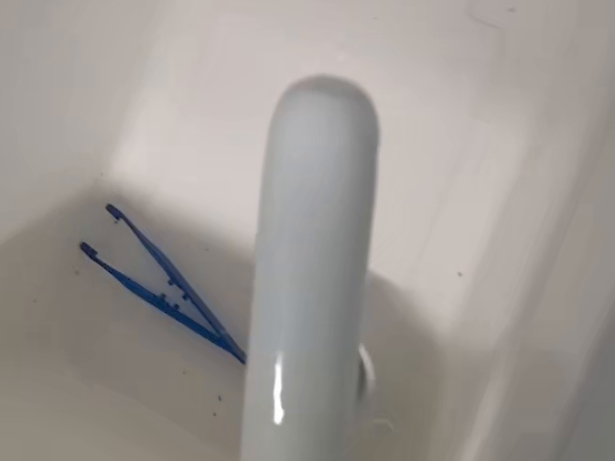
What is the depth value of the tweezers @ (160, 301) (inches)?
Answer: 12.2
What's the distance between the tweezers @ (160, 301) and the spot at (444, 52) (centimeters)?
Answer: 17.7
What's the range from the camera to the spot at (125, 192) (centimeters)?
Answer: 32.1
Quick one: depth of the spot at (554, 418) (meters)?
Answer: 0.129
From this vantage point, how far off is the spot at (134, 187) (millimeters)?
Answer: 320
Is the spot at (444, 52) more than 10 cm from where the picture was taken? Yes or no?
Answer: Yes
